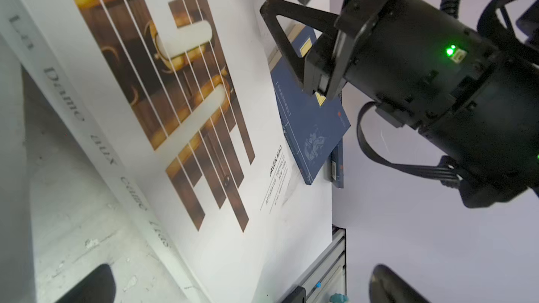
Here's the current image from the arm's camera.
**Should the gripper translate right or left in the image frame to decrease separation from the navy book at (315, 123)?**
Right

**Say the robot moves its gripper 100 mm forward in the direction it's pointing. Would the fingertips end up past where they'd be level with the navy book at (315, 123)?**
No

